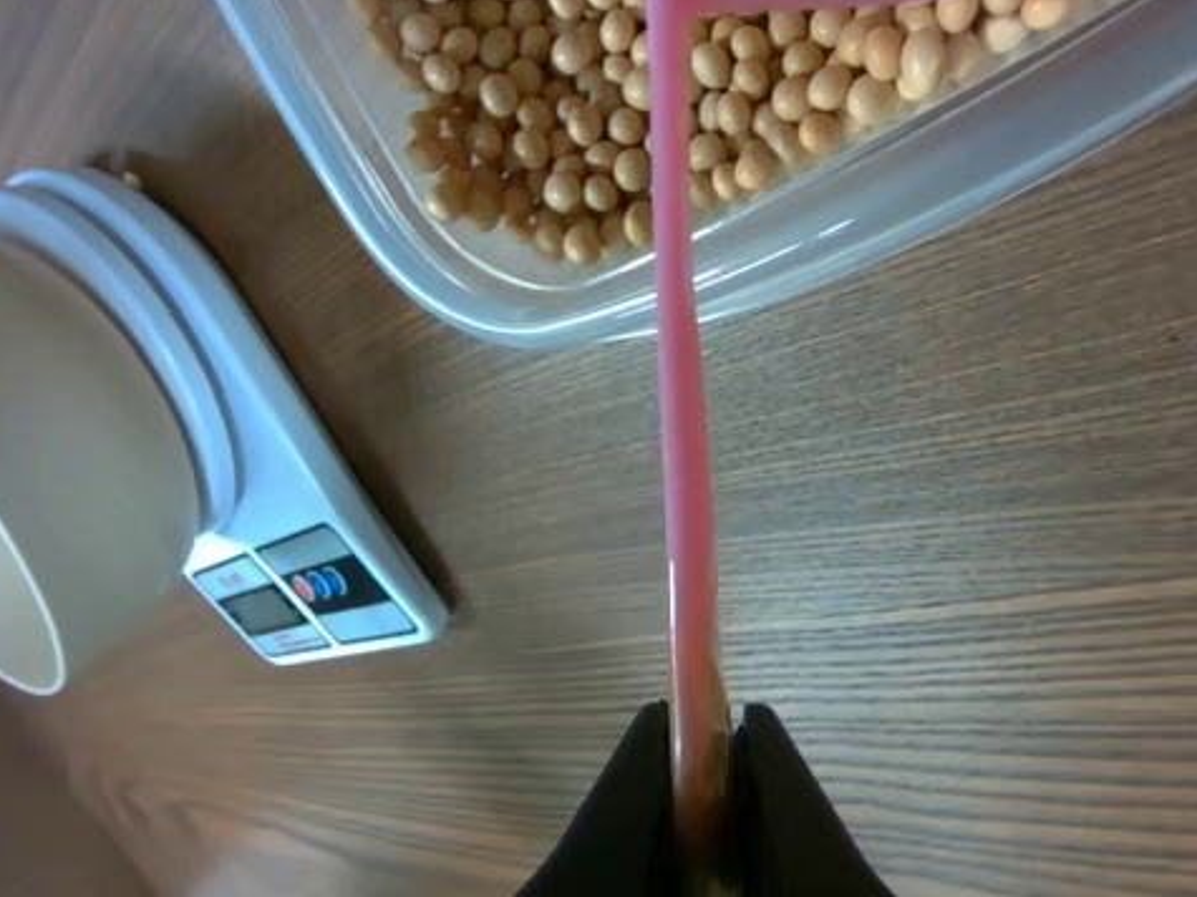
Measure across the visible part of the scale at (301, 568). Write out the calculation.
True size ~ 21.2 cm
Edges: (37, 173), (357, 653)
Size in the image = sqrt((357 - 37)**2 + (653 - 173)**2) = 577 px
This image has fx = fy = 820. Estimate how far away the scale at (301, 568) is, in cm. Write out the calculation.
Depth = focal length * true size / size in the image = 820 * 21.2 / 577 = 30.1 cm
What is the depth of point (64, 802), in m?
0.86
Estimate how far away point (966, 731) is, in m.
0.22
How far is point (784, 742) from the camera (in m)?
0.08
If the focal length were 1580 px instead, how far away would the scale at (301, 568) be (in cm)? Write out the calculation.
Depth = focal length * true size / size in the image = 1580 * 21.2 / 577 = 58.1 cm
